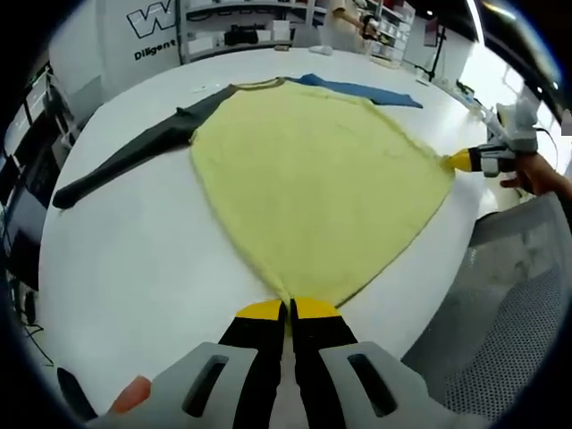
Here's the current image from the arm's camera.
camera range to pixel column 192, row 141: 22 cm
range pixel column 171, row 262 to pixel column 218, row 114: 24 cm
distance from camera to pixel column 314, row 260: 14 cm
true distance pixel column 405, row 264 to pixel column 314, row 260: 9 cm
